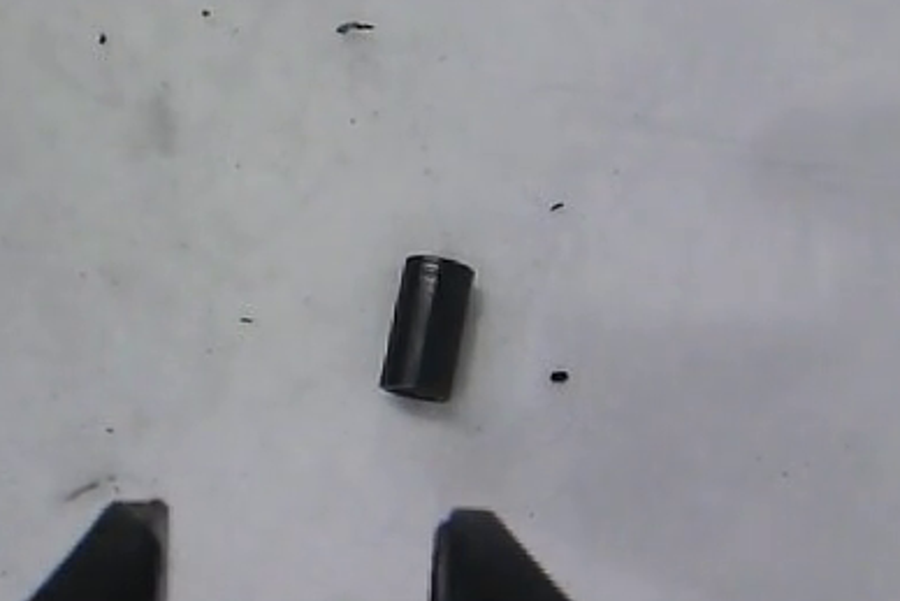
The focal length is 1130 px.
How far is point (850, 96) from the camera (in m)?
0.30
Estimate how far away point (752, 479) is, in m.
0.28
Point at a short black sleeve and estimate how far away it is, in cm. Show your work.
Pixel: (430, 326)
Edges: (414, 397), (441, 258)
Apparent size = √((441 - 414)² + (397 - 258)²) = 142 px
Actual size ≈ 3.5 cm
Depth = focal length × actual size / apparent size = 1130 × 3.5 / 142 = 27.9 cm
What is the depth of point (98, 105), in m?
0.32
